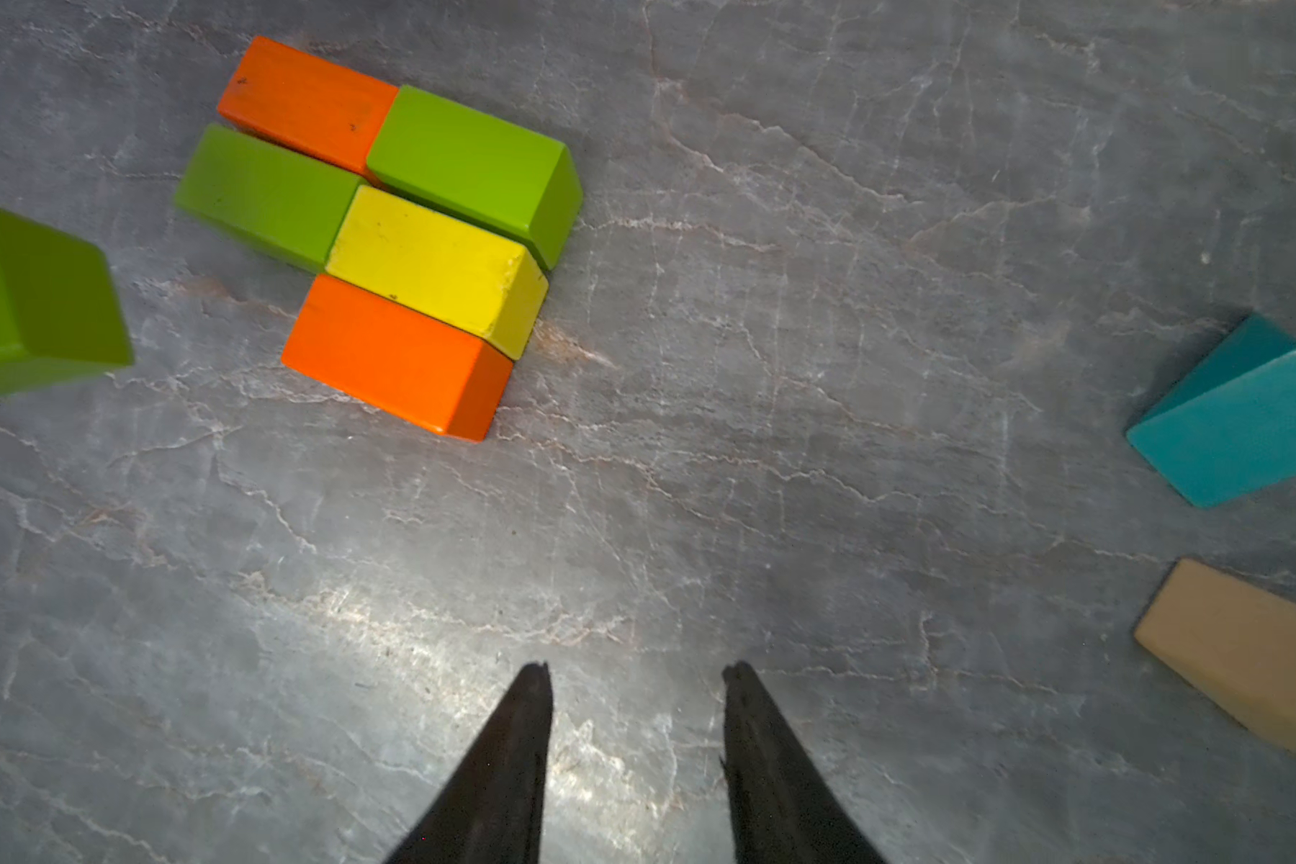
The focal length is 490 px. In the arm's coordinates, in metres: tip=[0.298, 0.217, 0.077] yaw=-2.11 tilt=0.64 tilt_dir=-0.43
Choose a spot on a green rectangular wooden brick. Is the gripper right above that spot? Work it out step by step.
Green rectangular wooden brick: at (260, 190)
Where the gripper would land: (648, 623)
Gap right in the image ≈ -0.128 m
Gap up in the image ≈ 0.130 m
Image right, in the arm's axes = (cos(yaw), sin(yaw)) = (cos(-2.11), sin(-2.11)) = (-0.513, -0.858)
Image up, in the arm's axes = (-sin(yaw), cos(yaw)) = (0.858, -0.513)
Move = gap right × image right + gap up × image up = -0.128 × (-0.513, -0.858) + 0.130 × (0.858, -0.513) = (0.177, 0.043) m
New position = tip + move = (0.298, 0.217) + (0.177, 0.043) = (0.475, 0.260) m
Length of the move = √(0.177² + 0.043²) = 0.182 m
Lined up (within 0.02 m)? 0.182 ≥ 0.02, so no
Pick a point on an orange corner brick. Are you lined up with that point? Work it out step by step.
Orange corner brick: at (404, 361)
Where the gripper would land: (648, 623)
Gap right in the image ≈ -0.072 m
Gap up in the image ≈ 0.074 m
Image right, in the arm's axes = (cos(yaw), sin(yaw)) = (cos(-2.11), sin(-2.11)) = (-0.513, -0.858)
Image up, in the arm's axes = (-sin(yaw), cos(yaw)) = (0.858, -0.513)
Move = gap right × image right + gap up × image up = -0.072 × (-0.513, -0.858) + 0.074 × (0.858, -0.513) = (0.100, 0.024) m
New position = tip + move = (0.298, 0.217) + (0.100, 0.024) = (0.398, 0.241) m
Length of the move = √(0.100² + 0.024²) = 0.103 m
Lined up (within 0.02 m)? 0.103 ≥ 0.02, so no
